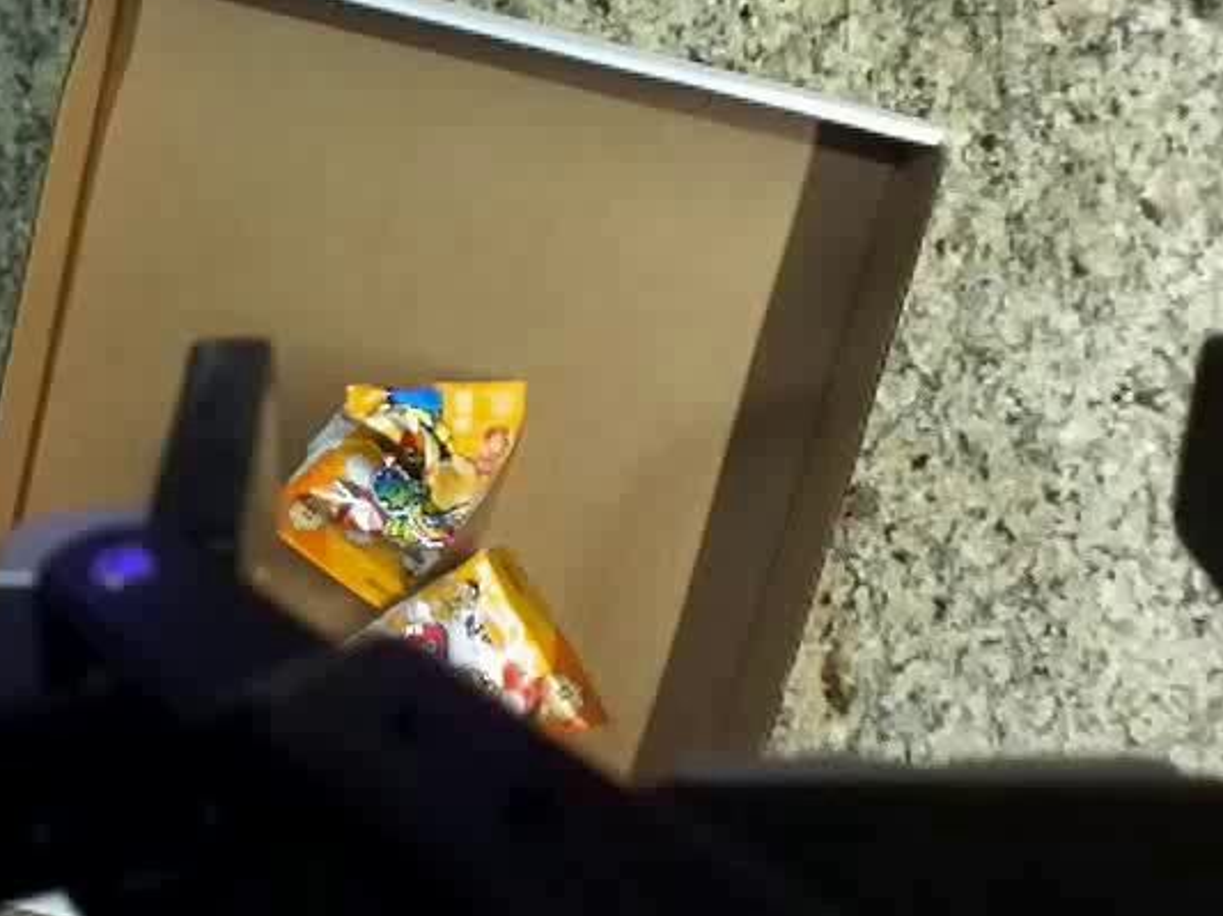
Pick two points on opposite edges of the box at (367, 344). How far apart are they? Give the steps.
True size ~ 33.5 cm
Edge pixels: (29, 259), (851, 468)
Size in the image = sqrt((851 - 29)**2 + (468 - 259)**2) = 848 px
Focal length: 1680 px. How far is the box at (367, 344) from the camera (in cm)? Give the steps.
Distance = focal length * true size / size in the image = 1680 * 33.5 / 848 = 66.4 cm
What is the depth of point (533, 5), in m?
0.652
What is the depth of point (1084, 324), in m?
0.660
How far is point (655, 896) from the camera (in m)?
0.077
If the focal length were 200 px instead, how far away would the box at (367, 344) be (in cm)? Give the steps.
Distance = focal length * true size / size in the image = 200 * 33.5 / 848 = 7.9 cm
